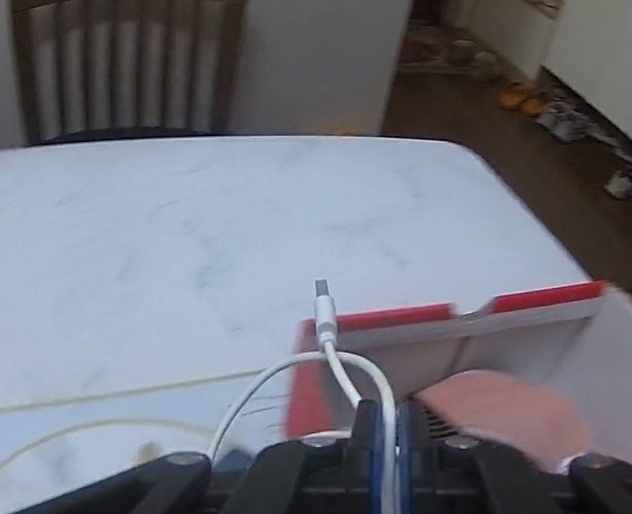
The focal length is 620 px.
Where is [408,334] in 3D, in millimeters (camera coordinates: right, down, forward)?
(49, 41, 319)

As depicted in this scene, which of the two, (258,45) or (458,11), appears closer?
(258,45)

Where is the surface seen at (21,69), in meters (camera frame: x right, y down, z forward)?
(-0.536, -0.330, 0.969)

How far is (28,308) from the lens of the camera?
0.41m

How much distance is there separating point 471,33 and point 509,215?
8.035ft

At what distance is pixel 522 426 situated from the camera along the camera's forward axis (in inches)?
11.97

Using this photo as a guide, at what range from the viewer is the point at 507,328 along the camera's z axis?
1.162 ft

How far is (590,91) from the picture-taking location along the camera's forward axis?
2117 mm

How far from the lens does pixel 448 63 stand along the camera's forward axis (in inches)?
99.03

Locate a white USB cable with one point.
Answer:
(327, 344)

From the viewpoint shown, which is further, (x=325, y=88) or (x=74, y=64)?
(x=325, y=88)

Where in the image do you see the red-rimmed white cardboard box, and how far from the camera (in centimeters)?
(624, 369), 33.8 centimeters

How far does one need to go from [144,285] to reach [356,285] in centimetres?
16.1

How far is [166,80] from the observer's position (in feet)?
3.63

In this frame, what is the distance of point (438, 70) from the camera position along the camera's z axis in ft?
8.21

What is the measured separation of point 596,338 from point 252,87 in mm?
1037

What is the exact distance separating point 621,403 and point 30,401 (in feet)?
1.22

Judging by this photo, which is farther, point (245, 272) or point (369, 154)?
point (369, 154)

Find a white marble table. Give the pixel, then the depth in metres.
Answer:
(38, 270), 0.434 metres

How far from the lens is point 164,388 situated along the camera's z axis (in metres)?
0.38
